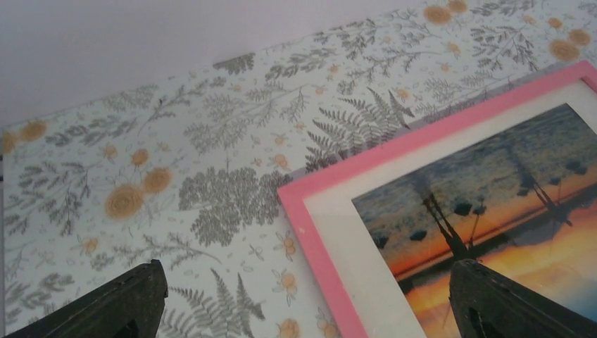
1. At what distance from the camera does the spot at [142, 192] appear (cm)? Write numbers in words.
thirty-four centimetres
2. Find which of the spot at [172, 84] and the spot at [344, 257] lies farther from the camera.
the spot at [172, 84]
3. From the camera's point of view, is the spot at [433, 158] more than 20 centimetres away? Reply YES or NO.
YES
